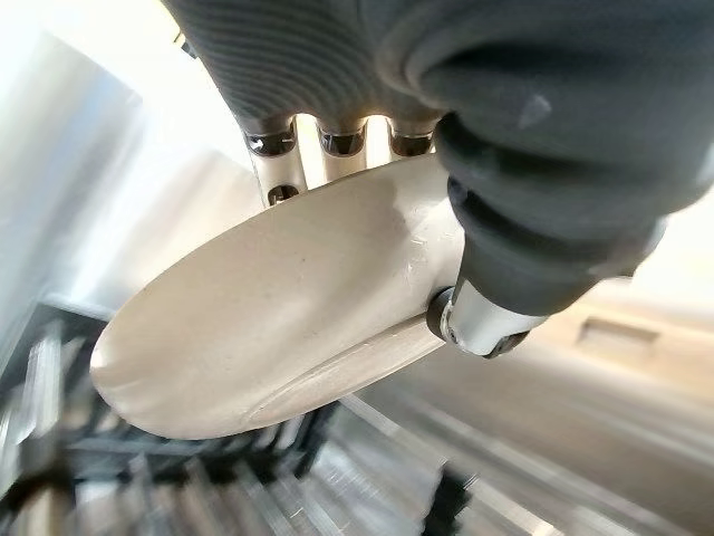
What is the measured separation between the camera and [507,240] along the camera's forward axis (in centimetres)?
7.0

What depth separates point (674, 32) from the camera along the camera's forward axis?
0.038 meters

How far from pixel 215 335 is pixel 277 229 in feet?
0.143

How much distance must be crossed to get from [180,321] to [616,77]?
0.123m

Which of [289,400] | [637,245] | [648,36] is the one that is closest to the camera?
[648,36]

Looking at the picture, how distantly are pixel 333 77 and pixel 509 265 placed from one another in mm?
57

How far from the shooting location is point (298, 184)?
13.9cm

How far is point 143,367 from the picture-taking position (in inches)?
4.81

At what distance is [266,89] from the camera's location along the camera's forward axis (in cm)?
8.0

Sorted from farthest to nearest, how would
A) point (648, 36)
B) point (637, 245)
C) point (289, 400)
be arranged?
1. point (289, 400)
2. point (637, 245)
3. point (648, 36)

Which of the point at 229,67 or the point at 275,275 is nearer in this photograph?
the point at 229,67

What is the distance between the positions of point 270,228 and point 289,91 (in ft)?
0.133

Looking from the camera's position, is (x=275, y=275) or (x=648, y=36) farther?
(x=275, y=275)

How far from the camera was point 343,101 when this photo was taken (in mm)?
83

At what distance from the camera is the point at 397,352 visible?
0.181 m

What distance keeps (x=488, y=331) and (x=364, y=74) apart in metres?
0.081

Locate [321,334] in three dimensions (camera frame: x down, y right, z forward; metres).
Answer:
(0.017, -0.016, 0.129)

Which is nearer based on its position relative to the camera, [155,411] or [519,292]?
[519,292]

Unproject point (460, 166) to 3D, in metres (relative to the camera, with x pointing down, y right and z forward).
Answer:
(-0.022, 0.018, 0.065)

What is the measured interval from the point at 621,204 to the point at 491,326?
60 mm

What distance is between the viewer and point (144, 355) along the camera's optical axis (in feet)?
0.395

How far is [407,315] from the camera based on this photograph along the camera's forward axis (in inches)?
5.78

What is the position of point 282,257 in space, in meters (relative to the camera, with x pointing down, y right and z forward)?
(-0.010, -0.026, 0.112)
